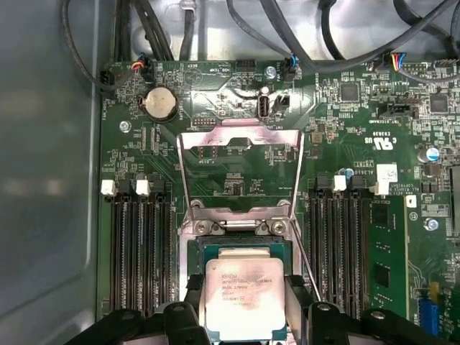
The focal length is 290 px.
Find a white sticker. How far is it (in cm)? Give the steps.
Pixel: (387, 172)
Edge pixels: (376, 173), (397, 173)
Size in the image = 397 − 376 = 21 px
Physical size ≈ 1.3 cm
Depth = focal length × physical size / size in the image = 290 × 1.3 / 21 = 18.0 cm
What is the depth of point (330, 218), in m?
0.177
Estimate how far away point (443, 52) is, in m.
0.193
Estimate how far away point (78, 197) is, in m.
0.164
